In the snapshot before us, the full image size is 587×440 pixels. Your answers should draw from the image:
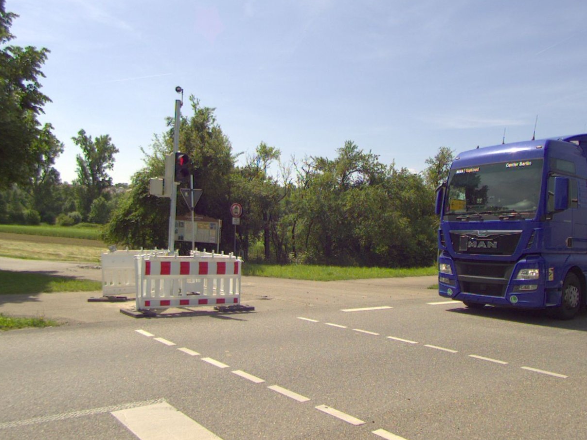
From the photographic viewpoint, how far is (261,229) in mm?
25807

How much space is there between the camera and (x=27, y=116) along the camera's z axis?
1544 centimetres

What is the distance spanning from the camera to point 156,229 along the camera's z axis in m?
23.6

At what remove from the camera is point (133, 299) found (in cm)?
1059

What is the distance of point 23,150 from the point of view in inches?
621

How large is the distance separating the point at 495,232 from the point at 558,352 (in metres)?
4.22

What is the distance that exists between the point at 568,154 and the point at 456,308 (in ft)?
13.0

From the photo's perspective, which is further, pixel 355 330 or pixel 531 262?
pixel 531 262

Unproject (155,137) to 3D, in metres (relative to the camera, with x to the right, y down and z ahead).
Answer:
(-6.10, -3.50, 21.13)

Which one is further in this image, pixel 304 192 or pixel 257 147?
pixel 304 192

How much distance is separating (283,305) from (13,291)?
6554 mm

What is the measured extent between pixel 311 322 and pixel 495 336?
10.1ft

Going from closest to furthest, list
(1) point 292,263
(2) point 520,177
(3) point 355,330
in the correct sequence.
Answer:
1. (3) point 355,330
2. (2) point 520,177
3. (1) point 292,263

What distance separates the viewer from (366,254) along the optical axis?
2786 centimetres

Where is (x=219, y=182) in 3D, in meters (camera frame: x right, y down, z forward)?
(-3.33, -1.63, 21.48)

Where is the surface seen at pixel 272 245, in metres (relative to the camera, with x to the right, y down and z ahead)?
(-1.12, 1.26, 24.72)

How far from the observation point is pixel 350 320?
898 centimetres

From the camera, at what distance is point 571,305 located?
10.4 m

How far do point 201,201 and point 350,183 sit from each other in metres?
9.42

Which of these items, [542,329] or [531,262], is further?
[531,262]

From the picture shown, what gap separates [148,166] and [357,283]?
10623 mm

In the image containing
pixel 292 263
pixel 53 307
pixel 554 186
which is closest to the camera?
pixel 53 307

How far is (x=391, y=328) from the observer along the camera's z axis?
8178 mm
